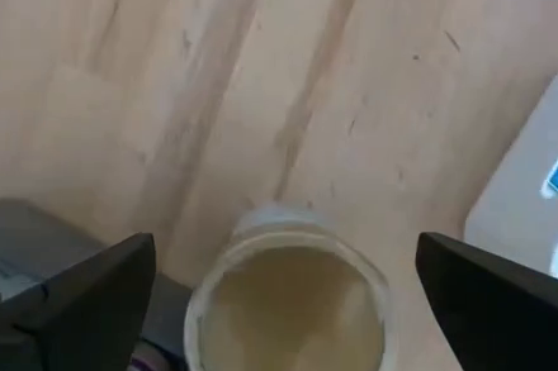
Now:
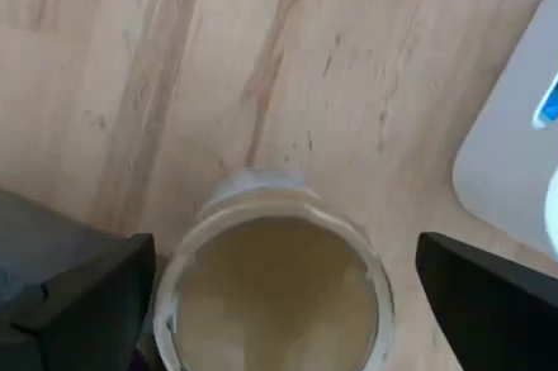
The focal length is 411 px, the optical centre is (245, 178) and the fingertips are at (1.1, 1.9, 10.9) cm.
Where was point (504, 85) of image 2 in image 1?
[517, 151]
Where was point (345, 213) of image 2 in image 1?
[361, 251]
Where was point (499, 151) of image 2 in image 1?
[509, 213]
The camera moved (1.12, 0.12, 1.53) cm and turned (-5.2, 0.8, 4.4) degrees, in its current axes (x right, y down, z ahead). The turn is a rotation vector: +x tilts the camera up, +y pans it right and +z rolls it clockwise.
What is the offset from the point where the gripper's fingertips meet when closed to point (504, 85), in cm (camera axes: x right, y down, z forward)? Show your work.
Match in image 1: (517, 151)
Lens distortion: small
Without the rotation = (517, 151) rotated by (5.2, -0.8, -4.4) degrees = (508, 93)
Disparity in y = 93 − 85 = 8 px, too small to triangulate
Estimated depth ≈ 18.5 cm
Right of the camera = (x − centre x) × depth ÷ focal length = (504 − 245) × 18.5 ÷ 411 = 11.7 cm
Down from the camera = (y − centre y) × depth ÷ focal length = (85 − 178) × 18.5 ÷ 411 = -4.2 cm
From the fingertips = (right, down, depth) − fingertips = (11.7, -4.2, 18.5) − (1.1, 1.9, 10.9) = (10.6, -6.1, 7.6) cm
Would the fingertips close on that exact spot? no
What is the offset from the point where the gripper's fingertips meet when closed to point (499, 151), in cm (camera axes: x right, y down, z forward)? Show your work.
Match in image 1: (509, 213)
Lens distortion: small
Without the rotation = (509, 213) rotated by (5.2, -0.8, -4.4) degrees = (501, 156)
Disparity in y = 156 − 151 = 5 px, too small to triangulate
Estimated depth ≈ 16.1 cm
Right of the camera = (x − centre x) × depth ÷ focal length = (499 − 245) × 16.1 ÷ 411 = 9.9 cm
Down from the camera = (y − centre y) × depth ÷ focal length = (151 − 178) × 16.1 ÷ 411 = -1.1 cm
From the fingertips = (right, down, depth) − fingertips = (9.9, -1.1, 16.1) − (1.1, 1.9, 10.9) = (8.8, -3.0, 5.2) cm
Would the fingertips close on that exact spot? no
